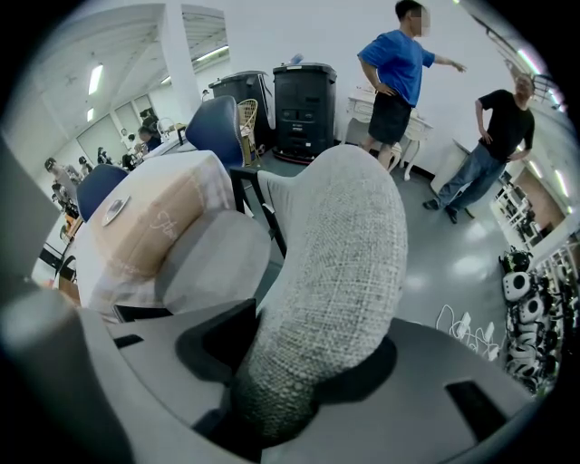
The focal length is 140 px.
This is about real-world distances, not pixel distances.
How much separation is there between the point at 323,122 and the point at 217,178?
1261 mm

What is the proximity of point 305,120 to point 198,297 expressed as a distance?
1570 millimetres

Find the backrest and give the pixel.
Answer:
(341, 271)

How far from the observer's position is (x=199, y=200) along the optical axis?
441 mm

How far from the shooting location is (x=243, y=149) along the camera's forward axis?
676mm

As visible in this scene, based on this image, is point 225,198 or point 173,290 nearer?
point 173,290

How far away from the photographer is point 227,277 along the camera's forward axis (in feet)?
1.24

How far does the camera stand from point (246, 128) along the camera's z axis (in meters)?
1.06

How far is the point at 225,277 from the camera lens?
37.7 centimetres

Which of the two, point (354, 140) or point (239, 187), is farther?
point (354, 140)

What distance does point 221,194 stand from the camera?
504 mm

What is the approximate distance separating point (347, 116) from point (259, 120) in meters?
1.05

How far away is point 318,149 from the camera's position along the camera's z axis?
1.32m

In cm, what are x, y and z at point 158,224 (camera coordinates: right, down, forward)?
(-35.0, -2.9, 29.5)

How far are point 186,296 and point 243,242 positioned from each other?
251mm

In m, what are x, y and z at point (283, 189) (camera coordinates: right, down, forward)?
(-0.004, -0.079, 0.234)

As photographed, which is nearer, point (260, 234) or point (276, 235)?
point (260, 234)

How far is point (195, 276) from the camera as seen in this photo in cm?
37.3
